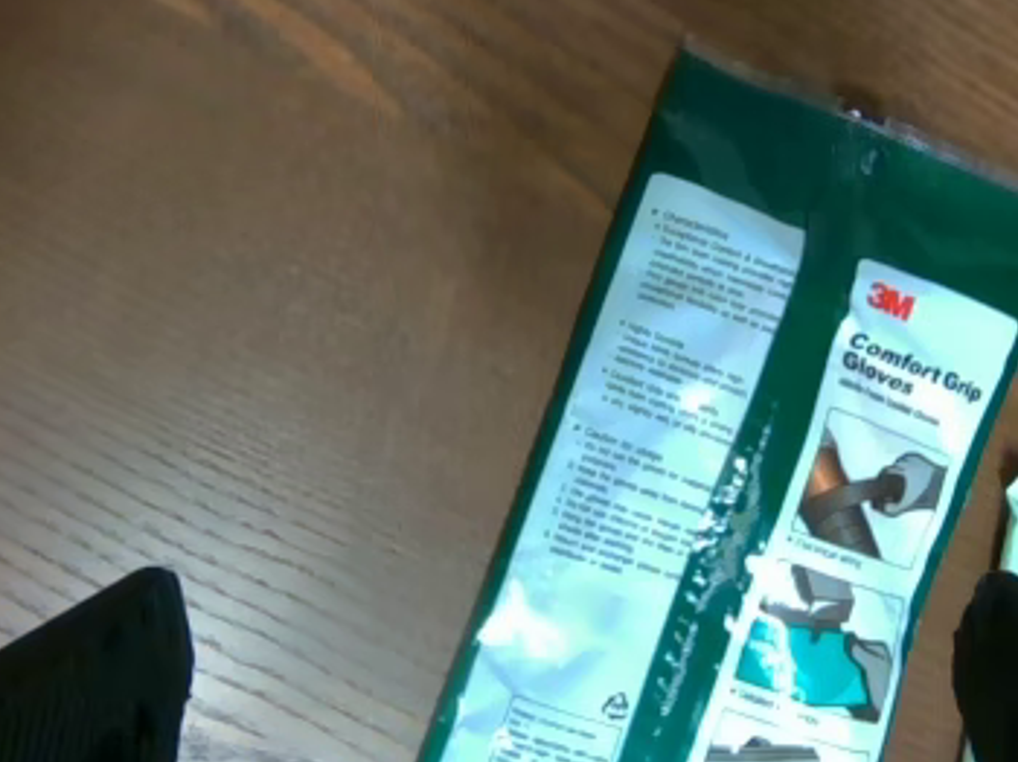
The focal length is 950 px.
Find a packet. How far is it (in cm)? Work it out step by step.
Pixel: (763, 498)
Edge pixels: (542, 429), (932, 573)
Apparent size = √((932 − 542)² + (573 − 429)²) = 416 px
Physical size ≈ 13.1 cm
Distance = focal length × physical size ÷ apparent size = 950 × 13.1 ÷ 416 = 29.9 cm
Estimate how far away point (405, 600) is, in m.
0.280
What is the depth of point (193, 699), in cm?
26.9
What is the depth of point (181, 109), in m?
0.275
